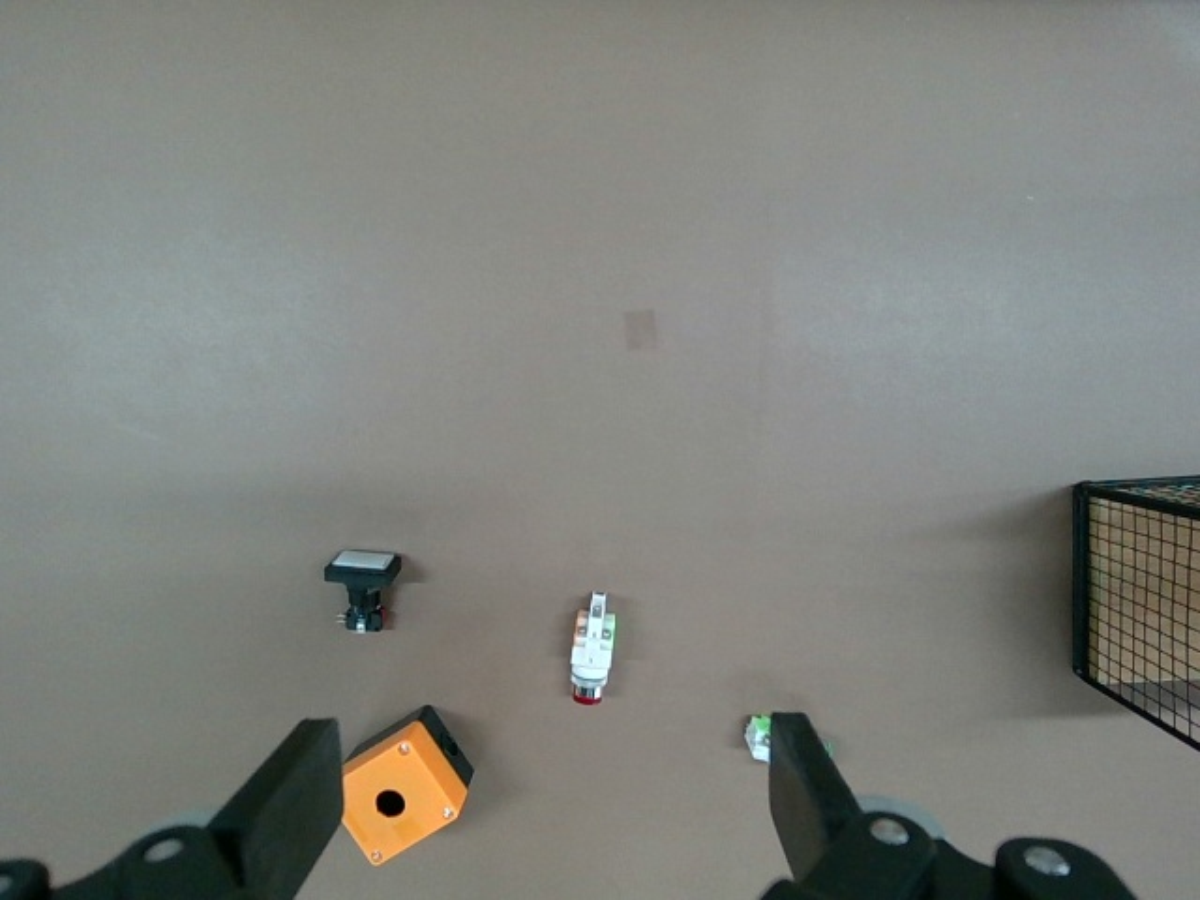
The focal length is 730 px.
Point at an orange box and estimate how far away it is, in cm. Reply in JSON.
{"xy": [405, 779], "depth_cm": 52.8}
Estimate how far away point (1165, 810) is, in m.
0.591
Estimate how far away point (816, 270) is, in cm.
55.0
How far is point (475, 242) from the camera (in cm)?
55.1
